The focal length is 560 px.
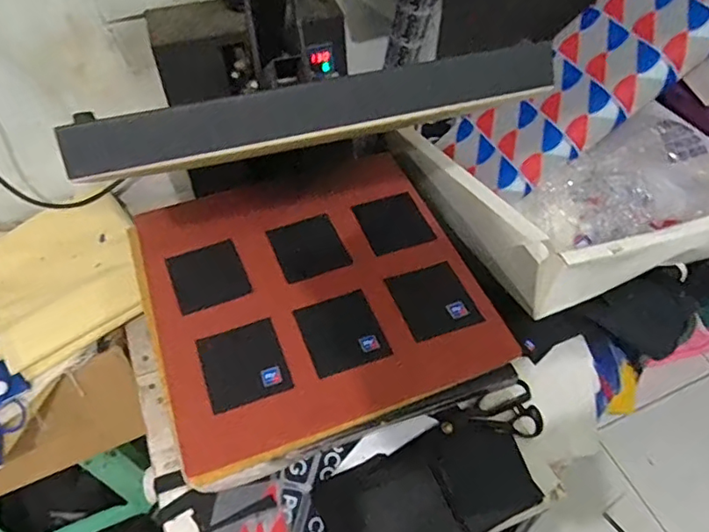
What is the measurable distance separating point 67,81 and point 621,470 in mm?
1344

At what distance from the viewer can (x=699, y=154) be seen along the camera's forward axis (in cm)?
87.9

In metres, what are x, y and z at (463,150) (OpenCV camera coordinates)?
(0.174, -0.184, 0.888)

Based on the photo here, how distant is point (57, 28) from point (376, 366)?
2.023 feet

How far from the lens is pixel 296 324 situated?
2.147ft

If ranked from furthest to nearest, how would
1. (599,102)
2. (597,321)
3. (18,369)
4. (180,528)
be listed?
(597,321)
(599,102)
(18,369)
(180,528)

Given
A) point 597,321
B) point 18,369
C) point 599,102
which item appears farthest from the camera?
point 597,321

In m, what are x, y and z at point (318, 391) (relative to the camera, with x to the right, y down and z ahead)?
(-0.040, 0.138, 0.609)

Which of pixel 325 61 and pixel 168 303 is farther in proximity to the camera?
pixel 325 61

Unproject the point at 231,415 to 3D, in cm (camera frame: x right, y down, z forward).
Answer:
(-13.0, 15.8, 58.8)

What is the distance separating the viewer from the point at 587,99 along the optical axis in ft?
2.646

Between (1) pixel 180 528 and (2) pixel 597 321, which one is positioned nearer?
(1) pixel 180 528

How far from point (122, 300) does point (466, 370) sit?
49.6cm

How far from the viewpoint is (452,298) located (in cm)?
67.7

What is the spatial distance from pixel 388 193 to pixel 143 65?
1.309ft

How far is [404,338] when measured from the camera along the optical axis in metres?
0.646

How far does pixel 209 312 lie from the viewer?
2.171ft

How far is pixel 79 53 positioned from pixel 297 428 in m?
0.595

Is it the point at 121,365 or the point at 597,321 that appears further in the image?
the point at 597,321

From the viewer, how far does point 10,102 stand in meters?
0.760

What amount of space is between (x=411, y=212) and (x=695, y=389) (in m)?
1.042

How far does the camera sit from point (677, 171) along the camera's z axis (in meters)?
0.899

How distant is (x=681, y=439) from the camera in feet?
4.298
